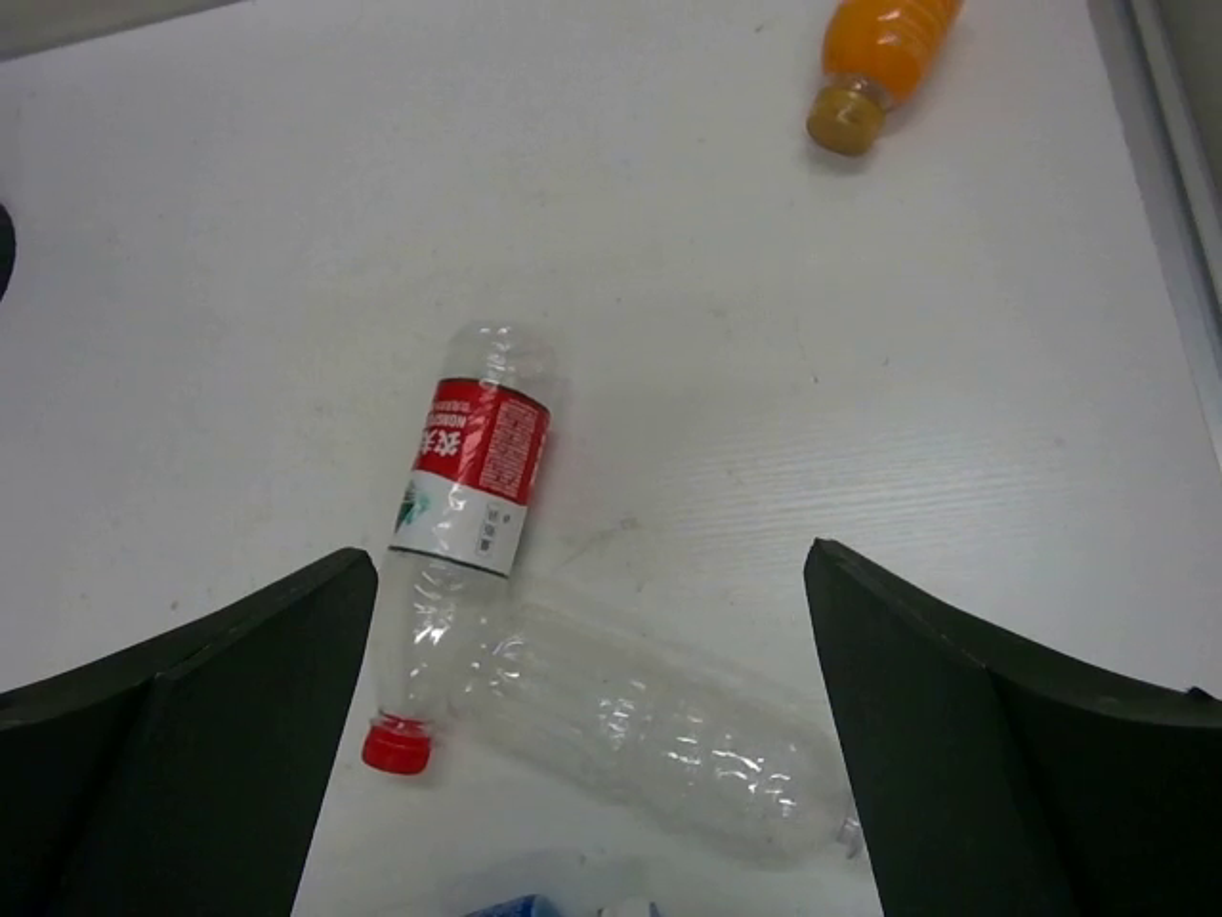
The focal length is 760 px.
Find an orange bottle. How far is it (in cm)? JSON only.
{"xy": [881, 42], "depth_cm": 39.8}
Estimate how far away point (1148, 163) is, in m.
0.408
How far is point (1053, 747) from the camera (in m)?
0.065
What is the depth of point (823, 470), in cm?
39.2
